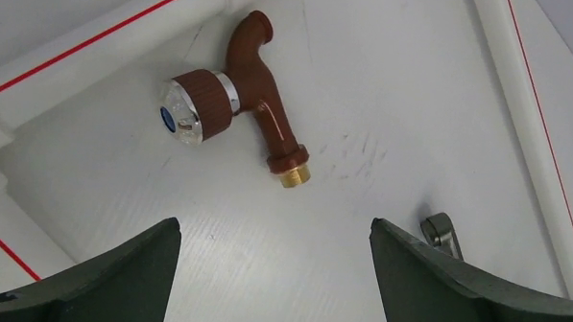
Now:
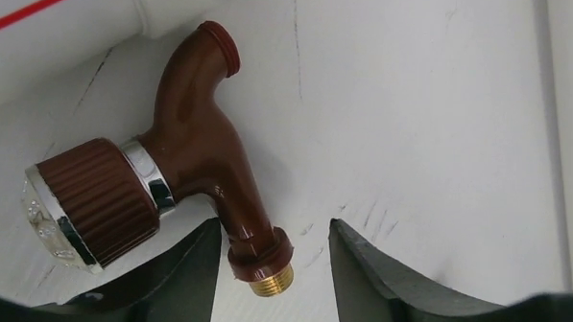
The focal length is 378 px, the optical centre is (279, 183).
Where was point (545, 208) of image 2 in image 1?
[505, 151]
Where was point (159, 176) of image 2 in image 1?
[235, 92]
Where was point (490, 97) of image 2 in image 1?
[443, 62]
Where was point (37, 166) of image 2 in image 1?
[175, 79]
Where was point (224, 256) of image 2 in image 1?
[269, 163]
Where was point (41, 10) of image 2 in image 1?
out of view
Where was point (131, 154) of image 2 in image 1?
[220, 78]
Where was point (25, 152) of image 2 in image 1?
[156, 85]
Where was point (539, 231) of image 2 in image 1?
[504, 170]
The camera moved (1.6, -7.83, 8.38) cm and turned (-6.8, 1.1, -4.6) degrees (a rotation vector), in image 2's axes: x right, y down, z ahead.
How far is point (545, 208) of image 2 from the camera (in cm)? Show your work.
Same point in image 1: (505, 151)
Lens distortion: small
With the camera's turn undone = (505, 151) rotated by (6.8, -1.1, 4.6) degrees = (502, 124)
Disparity in y = 124 − 208 = -84 px
Pixels from centre = 124 − 183 = -59 px
Depth = (focal length × move down − pixels from centre × move ahead) ÷ disparity = (378 × (-7.83) − (-59) × 8.38) ÷ (-84) = (-2959.74 − (-494.42)) ÷ (-84) = -2465.32 ÷ (-84) = 29.3 cm
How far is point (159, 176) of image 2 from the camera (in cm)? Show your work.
Same point in image 1: (235, 92)
Lens distortion: small
With the camera's turn undone = (235, 92) rotated by (6.8, -1.1, 4.6) degrees = (235, 39)
Disparity in y = 39 − 176 = -137 px
Pixels from centre = 39 − 183 = -144 px
Depth = (focal length × move down − pixels from centre × move ahead) ÷ disparity = (378 × (-7.83) − (-144) × 8.38) ÷ (-137) = (-2959.74 − (-1206.72)) ÷ (-137) = -1753.02 ÷ (-137) = 12.8 cm
